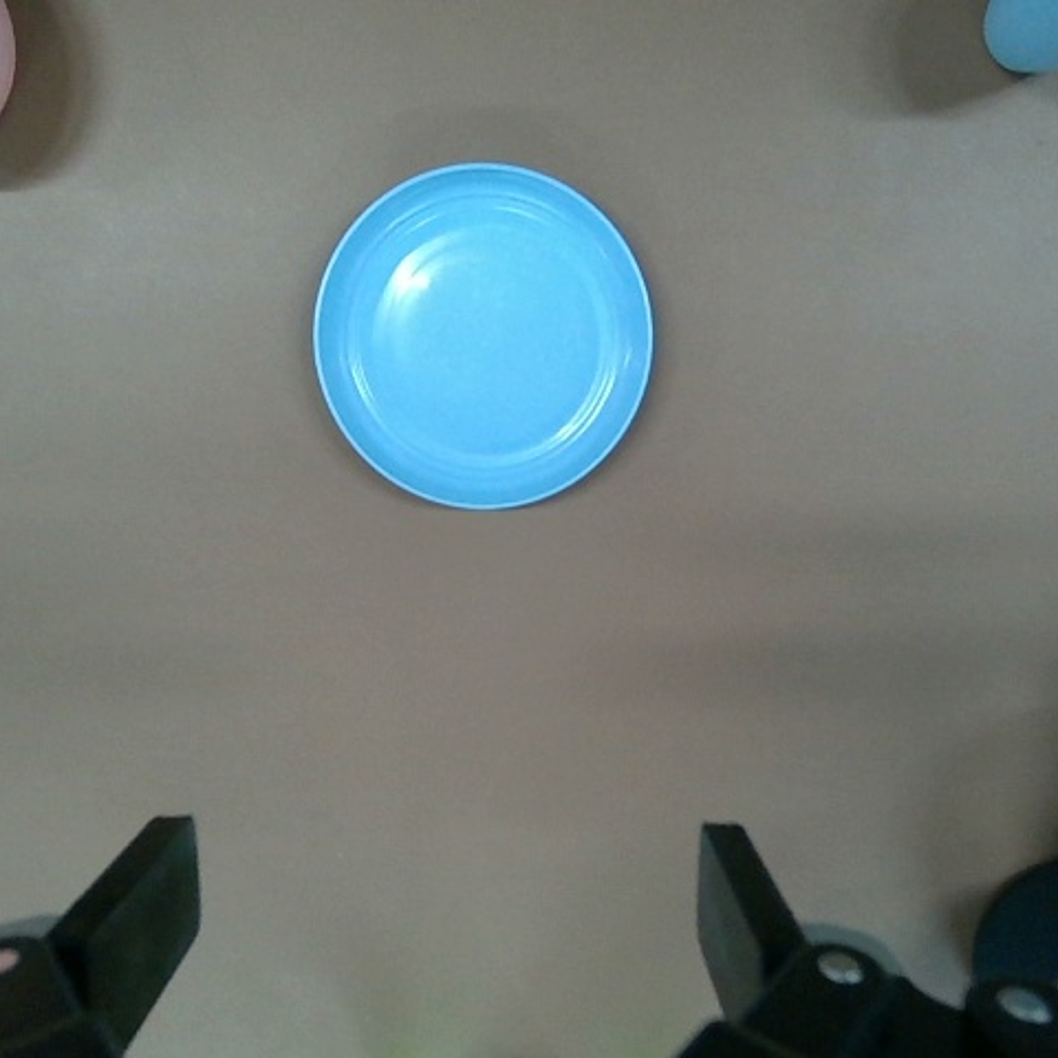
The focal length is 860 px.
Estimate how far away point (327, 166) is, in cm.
50.1
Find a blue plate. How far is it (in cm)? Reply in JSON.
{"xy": [486, 329], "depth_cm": 51.3}
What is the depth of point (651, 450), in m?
0.534
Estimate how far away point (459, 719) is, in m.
0.574
